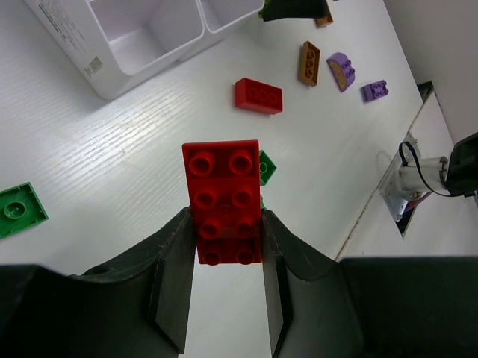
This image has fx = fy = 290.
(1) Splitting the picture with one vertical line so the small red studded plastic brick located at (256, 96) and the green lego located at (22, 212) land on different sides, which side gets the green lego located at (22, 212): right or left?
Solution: left
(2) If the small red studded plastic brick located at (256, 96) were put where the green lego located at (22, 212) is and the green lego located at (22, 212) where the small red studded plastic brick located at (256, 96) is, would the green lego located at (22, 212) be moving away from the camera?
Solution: yes
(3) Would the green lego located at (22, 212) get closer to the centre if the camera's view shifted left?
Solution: yes
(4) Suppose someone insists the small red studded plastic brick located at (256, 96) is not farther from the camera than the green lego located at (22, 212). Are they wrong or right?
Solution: wrong
